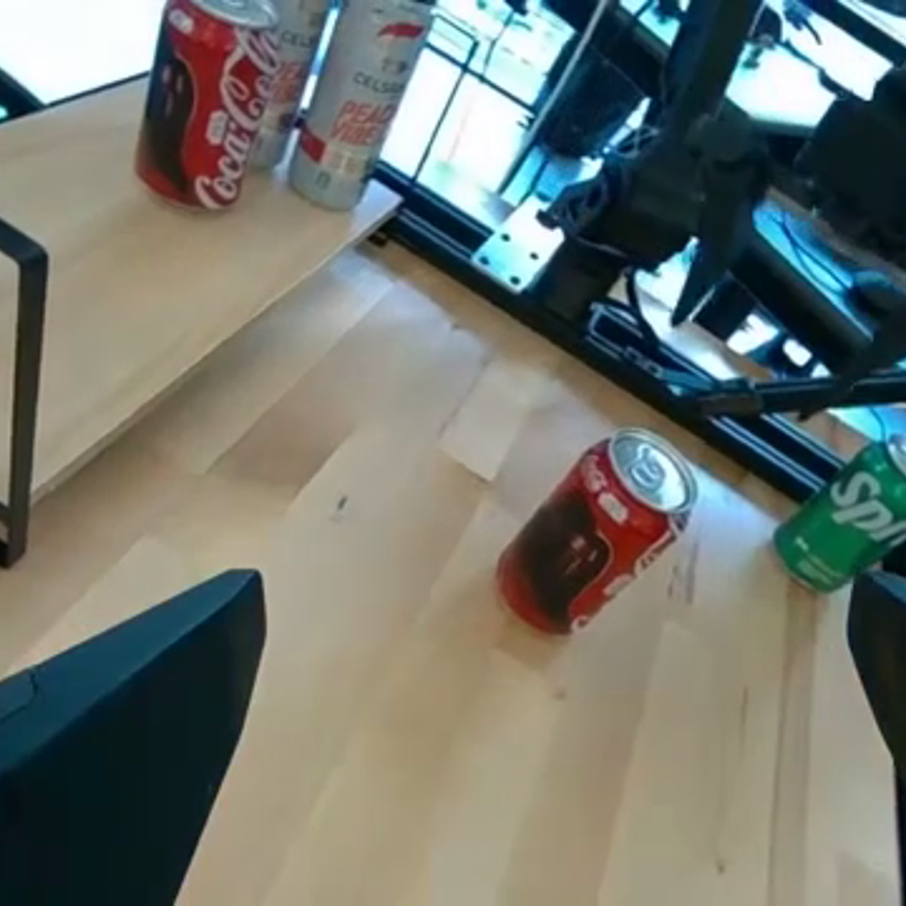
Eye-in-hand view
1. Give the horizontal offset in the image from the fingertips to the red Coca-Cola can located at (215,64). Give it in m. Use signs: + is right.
-0.157
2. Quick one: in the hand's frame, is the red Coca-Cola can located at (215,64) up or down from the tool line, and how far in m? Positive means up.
0.110
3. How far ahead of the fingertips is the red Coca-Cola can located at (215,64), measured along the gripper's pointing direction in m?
0.400
